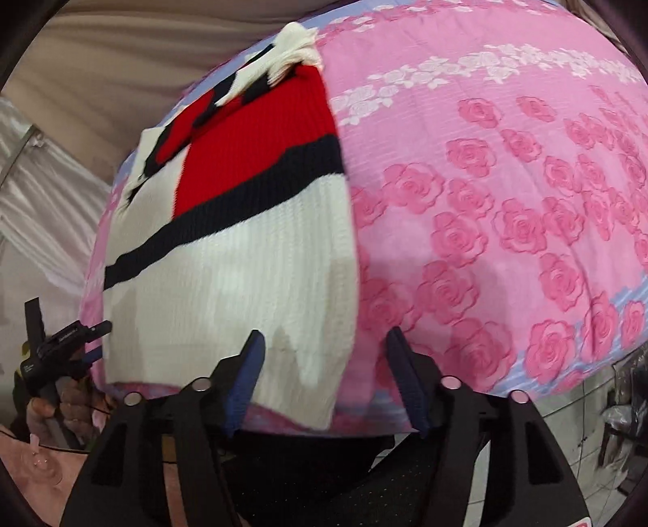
delta depth pixel (371, 281) vs pixel (495, 331)?
3.9 cm.

Is it pixel (253, 318) or pixel (227, 243) that's closer to the camera?
Pixel (253, 318) is in front.

Estimate how far from the lens pixel (172, 226) is.
About 23.7 cm from the camera.

How far are pixel (495, 331) and pixel (254, 308) from each other?
roughly 14.1 cm

What is the depth value of pixel (254, 308)?
Looks like 15.6 cm.

Tell me how far into the scene pixel (531, 356) sits, measured from the camera.
Pixel (531, 356) sits about 8.5 cm away.

In the actual world, pixel (531, 356) is how far from pixel (172, 226)?
32.1 cm or so.

